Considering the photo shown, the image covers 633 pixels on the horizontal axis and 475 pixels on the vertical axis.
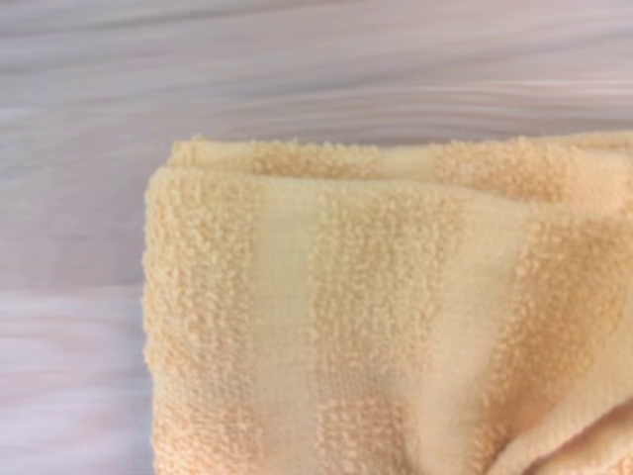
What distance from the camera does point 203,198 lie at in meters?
0.156

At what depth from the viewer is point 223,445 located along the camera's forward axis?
162 millimetres

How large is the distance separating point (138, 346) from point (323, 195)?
71mm

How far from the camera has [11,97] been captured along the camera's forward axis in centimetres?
17.8

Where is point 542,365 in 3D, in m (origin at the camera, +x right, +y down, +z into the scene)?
(0.057, 0.033, 0.157)

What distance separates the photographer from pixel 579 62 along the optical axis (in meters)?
0.177

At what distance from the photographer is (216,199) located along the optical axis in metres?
0.156

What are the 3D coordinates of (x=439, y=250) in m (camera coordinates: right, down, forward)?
(0.030, 0.003, 0.156)

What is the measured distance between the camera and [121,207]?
0.579 feet

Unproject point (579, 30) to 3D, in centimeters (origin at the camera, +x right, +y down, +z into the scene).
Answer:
(7.6, -6.3, 17.8)

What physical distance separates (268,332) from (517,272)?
0.220 ft

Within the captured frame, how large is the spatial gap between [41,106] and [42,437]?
0.319 ft

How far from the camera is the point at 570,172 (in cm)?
15.9

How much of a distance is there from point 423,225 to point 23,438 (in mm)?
130

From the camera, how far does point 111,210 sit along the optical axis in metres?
0.176

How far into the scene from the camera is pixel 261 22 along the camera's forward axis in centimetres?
17.9

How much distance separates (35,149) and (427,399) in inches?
5.29

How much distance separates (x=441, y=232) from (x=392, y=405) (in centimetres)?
4.9
